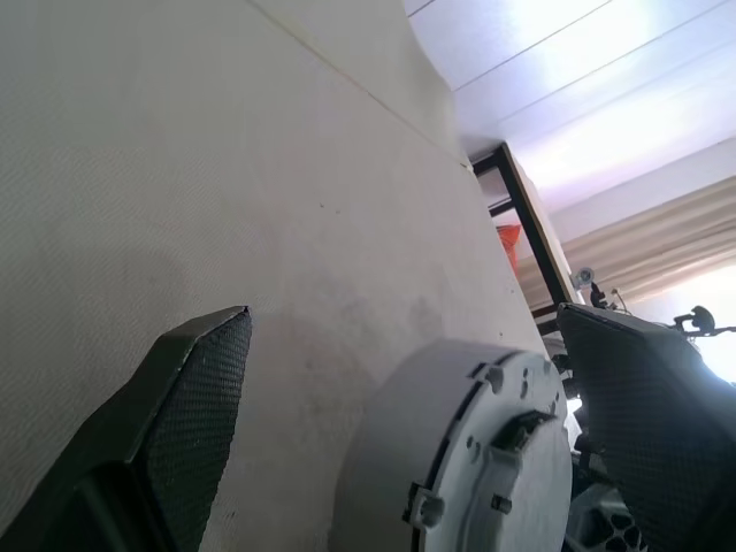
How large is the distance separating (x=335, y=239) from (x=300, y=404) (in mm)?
85

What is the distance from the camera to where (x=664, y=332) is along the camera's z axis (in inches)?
2.96

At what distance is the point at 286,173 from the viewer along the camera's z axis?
190 millimetres

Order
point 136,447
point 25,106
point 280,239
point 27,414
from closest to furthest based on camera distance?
point 136,447 → point 27,414 → point 25,106 → point 280,239

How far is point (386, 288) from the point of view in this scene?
0.771 ft

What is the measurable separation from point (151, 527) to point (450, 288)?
0.280 metres

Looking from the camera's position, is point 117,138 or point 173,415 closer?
point 173,415

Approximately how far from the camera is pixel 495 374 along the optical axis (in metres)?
0.116

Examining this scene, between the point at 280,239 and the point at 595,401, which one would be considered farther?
the point at 280,239

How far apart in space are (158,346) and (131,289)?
0.045m

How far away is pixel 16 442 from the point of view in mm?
81

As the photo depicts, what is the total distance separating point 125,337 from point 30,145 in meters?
0.049

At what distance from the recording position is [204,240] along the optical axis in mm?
136

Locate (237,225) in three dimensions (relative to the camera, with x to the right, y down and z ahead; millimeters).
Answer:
(-44, -17, 151)

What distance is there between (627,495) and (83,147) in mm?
142

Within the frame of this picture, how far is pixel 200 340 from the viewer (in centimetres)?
7.4

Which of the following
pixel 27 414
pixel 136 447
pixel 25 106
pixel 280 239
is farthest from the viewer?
pixel 280 239

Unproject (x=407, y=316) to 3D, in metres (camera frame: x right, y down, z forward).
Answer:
(0.021, 0.021, 0.243)

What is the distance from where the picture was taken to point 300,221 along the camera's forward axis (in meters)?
0.186

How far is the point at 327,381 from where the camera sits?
0.162 metres

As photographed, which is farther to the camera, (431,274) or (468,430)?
(431,274)

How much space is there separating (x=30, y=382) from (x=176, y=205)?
0.206 feet

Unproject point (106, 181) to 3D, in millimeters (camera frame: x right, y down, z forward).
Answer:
(-68, -25, 115)
